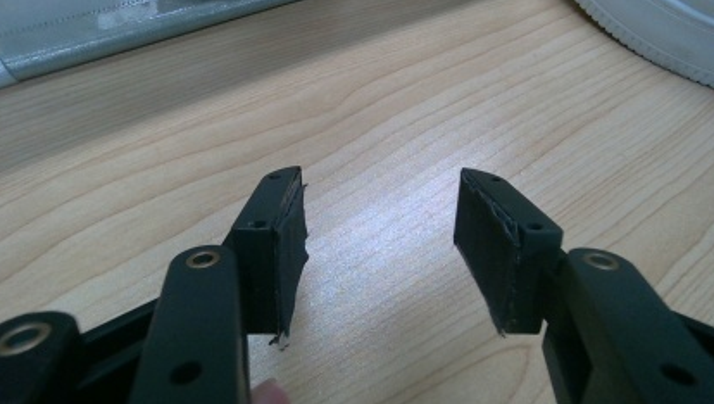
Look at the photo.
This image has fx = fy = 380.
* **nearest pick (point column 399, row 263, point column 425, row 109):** Point column 399, row 263.
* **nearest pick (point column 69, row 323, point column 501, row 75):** Point column 69, row 323.
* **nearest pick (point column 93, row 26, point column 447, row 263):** Point column 447, row 263.
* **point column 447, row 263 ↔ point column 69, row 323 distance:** 11 centimetres.
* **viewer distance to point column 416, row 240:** 14 centimetres.
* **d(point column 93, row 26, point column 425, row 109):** 16 centimetres.
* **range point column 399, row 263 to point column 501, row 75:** 12 centimetres.
